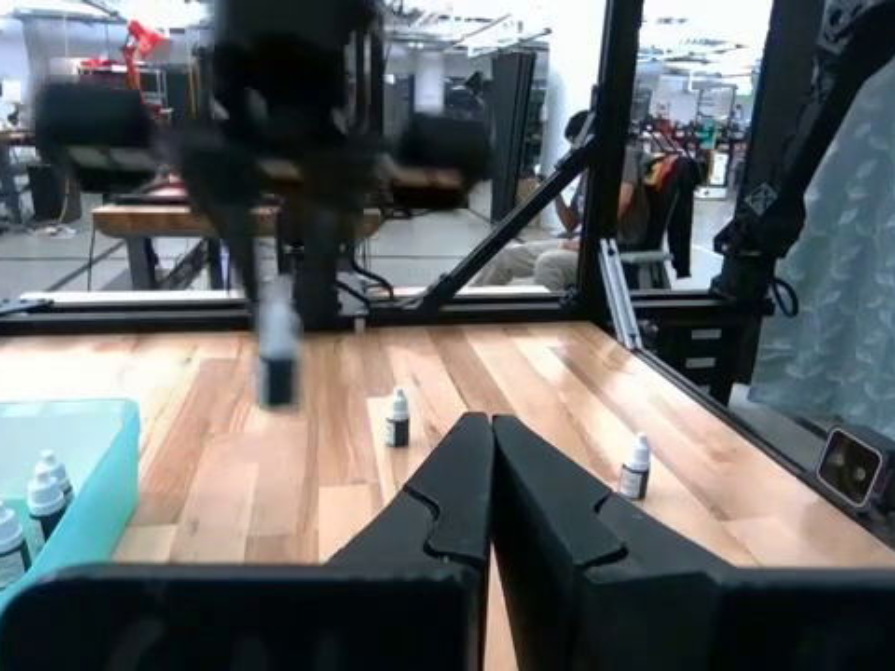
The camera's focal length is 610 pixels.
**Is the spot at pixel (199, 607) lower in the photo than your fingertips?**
Yes.

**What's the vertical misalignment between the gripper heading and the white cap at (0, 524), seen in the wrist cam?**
Move 0.15 m down.

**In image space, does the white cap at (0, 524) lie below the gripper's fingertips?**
Yes.

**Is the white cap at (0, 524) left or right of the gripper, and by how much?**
Maybe 0.25 m left.

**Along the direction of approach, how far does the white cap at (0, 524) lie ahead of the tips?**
That'd be 0.17 m.

